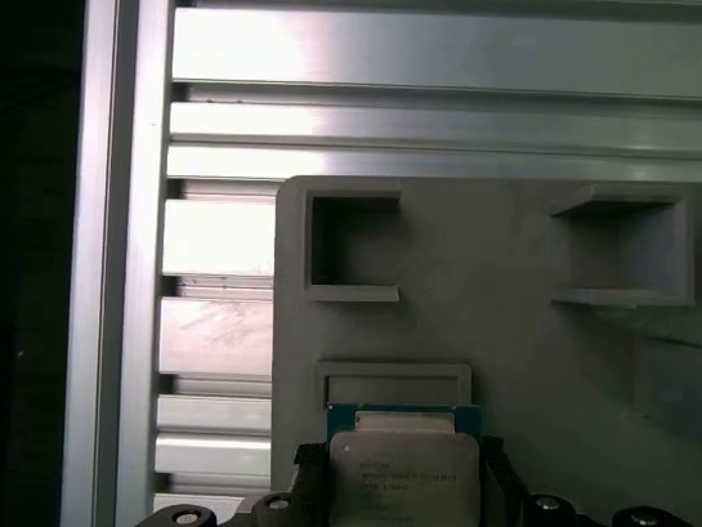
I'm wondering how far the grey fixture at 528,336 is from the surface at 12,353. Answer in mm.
About 1175 mm.
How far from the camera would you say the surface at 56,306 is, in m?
That's 1.071 m.
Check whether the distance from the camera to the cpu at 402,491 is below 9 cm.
No.
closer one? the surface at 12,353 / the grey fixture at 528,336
The closer one is the grey fixture at 528,336.
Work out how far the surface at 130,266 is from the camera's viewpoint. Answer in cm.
It's 21.2 cm away.
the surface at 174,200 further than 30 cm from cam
No.
